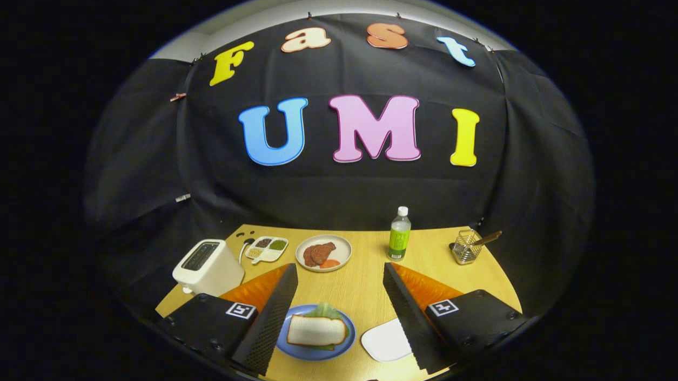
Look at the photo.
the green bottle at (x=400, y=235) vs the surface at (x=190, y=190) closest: green bottle at (x=400, y=235)
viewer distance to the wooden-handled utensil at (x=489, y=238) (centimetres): 39
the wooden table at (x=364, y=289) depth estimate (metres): 0.43
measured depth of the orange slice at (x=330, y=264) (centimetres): 54
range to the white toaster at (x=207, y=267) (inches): 12
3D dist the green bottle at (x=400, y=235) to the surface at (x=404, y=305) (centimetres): 44
